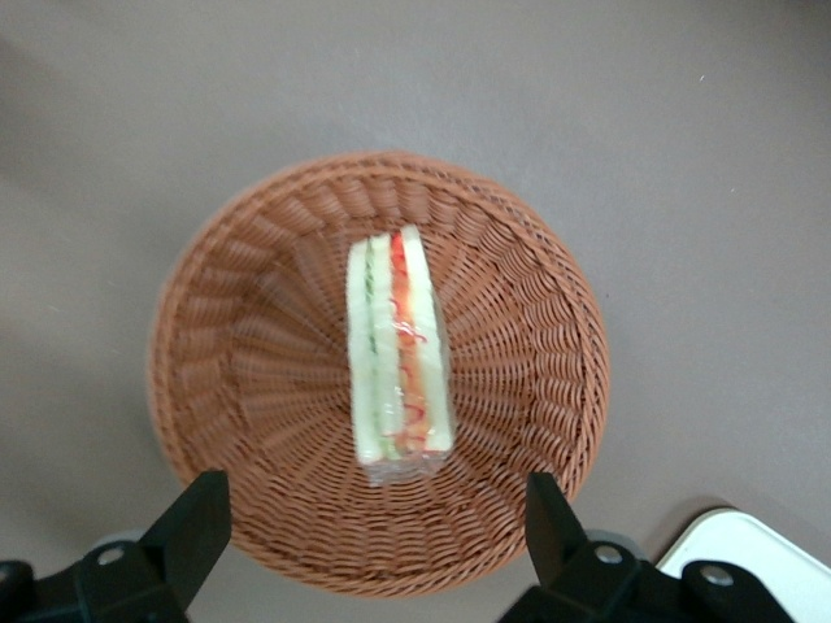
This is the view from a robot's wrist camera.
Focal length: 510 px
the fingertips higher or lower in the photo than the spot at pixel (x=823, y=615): higher
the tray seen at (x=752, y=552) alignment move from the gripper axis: 27 cm right and 17 cm down
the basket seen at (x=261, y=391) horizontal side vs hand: left
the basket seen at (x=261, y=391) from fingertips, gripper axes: 10 cm left, 3 cm down and 20 cm forward
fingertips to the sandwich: 0 cm right, 2 cm up and 11 cm forward
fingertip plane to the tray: 20 cm
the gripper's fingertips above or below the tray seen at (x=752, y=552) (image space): above
